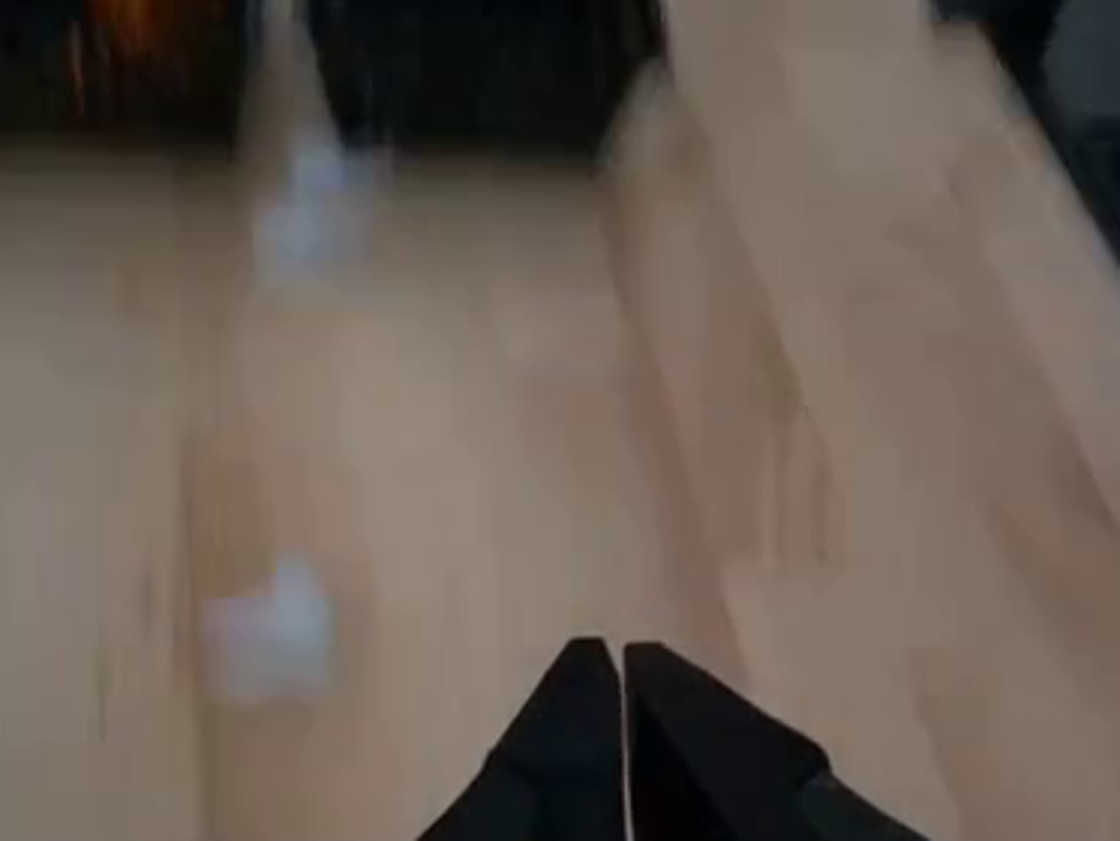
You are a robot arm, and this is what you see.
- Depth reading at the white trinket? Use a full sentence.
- The z-distance from the camera to the white trinket is 9.4 inches.
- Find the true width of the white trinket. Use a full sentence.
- To fit around the white trinket, the fingers should spread 1.2 inches.
